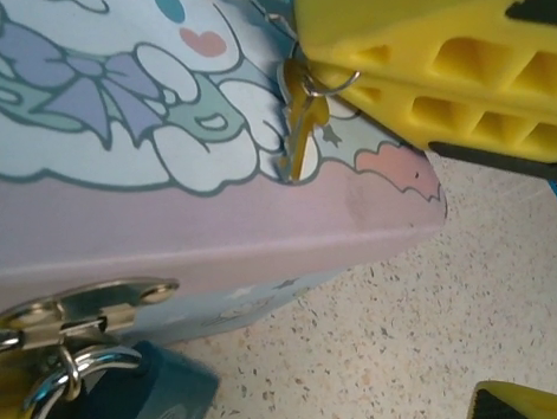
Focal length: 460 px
Where along the depth axis is the point at [164, 124], counting from the camera (m)? Just the number.
0.06
From the camera, how far is the box at [246, 230] (m)? Just the number.
0.06
So which is further, the point at [492, 216] or the point at [355, 78]?
point at [492, 216]
What's the z-distance of the point at [315, 155] from the camera (m)? Just the number.
0.08
what is distance of the point at [415, 413] to the camera
Give it in m. Just the number.
0.18
